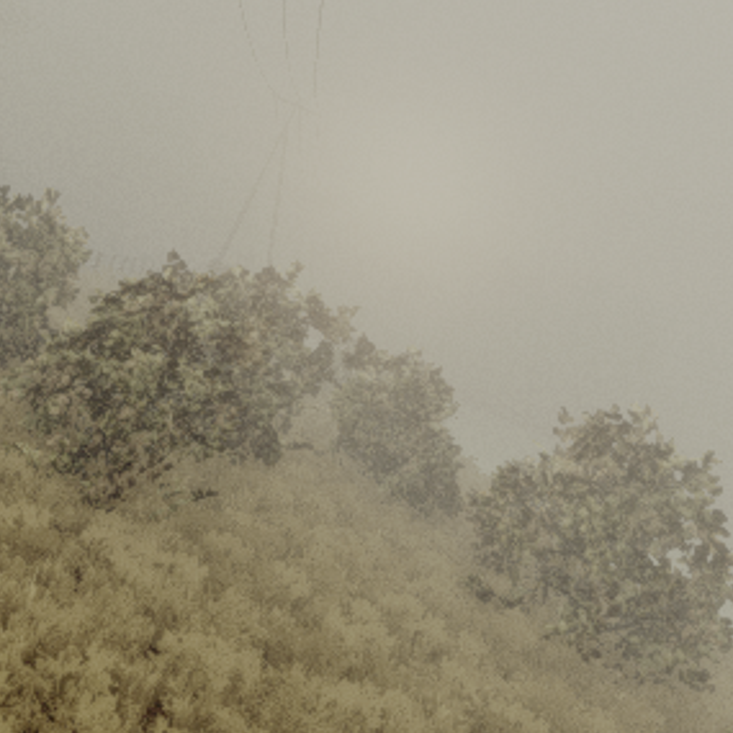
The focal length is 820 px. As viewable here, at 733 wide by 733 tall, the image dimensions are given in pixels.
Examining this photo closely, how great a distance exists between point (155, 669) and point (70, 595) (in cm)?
101

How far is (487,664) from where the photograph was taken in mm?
11643

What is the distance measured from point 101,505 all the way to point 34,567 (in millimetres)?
2090

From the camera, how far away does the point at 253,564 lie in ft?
34.6

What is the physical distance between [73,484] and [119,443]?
2.72 ft

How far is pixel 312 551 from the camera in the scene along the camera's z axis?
11932 mm

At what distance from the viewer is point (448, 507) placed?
17.8m

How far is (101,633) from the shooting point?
283 inches

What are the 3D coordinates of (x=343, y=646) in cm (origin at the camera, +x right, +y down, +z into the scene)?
(-36, 280, 945)

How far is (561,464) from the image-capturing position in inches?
565

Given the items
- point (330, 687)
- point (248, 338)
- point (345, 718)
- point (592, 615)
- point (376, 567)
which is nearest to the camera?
point (330, 687)

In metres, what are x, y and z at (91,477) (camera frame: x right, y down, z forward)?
(-3.38, 1.29, 10.01)

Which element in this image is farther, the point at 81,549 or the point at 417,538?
the point at 417,538

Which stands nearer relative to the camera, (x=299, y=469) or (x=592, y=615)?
(x=592, y=615)

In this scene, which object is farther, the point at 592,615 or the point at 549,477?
the point at 549,477

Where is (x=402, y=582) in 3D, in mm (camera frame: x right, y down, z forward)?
(358, 2909, 12838)

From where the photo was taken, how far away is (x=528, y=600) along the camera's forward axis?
1498 centimetres

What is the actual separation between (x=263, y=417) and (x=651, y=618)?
6226 millimetres

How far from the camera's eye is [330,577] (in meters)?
10.9

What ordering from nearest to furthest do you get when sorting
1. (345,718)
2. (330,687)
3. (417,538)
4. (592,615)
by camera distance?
(330,687) < (345,718) < (592,615) < (417,538)
